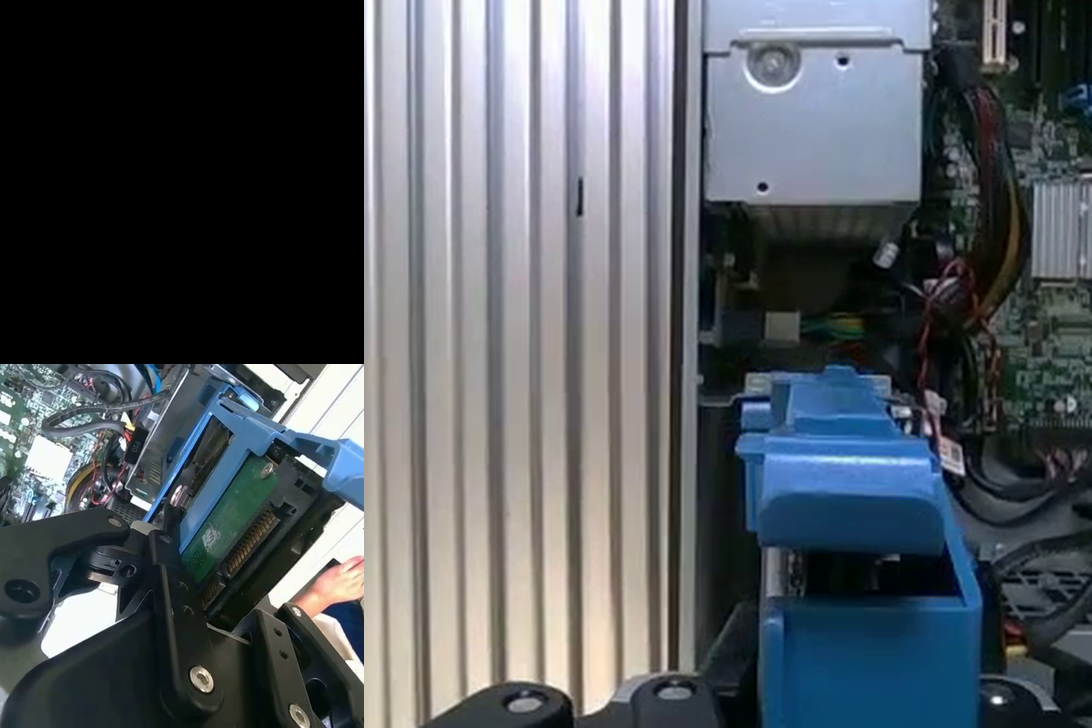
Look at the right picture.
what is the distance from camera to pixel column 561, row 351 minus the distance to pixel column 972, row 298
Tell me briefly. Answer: The depth of pixel column 561, row 351 exceeds that of pixel column 972, row 298 by 0.096 m.
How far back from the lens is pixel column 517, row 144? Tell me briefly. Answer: Pixel column 517, row 144 sits 0.432 m from the camera.
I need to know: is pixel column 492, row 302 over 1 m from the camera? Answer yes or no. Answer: No.
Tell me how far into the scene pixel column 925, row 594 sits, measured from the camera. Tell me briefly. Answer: From where the picture was taken, pixel column 925, row 594 is about 0.108 m away.
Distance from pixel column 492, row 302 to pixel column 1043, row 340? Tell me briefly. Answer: The real-world distance between pixel column 1043, row 340 and pixel column 492, row 302 is approximately 0.261 m.
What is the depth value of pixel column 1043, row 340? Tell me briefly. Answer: Relative to the camera, pixel column 1043, row 340 sits at a depth of 0.390 m.
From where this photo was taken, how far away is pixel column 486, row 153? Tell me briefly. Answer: The camera is separated from pixel column 486, row 153 by 0.432 m.
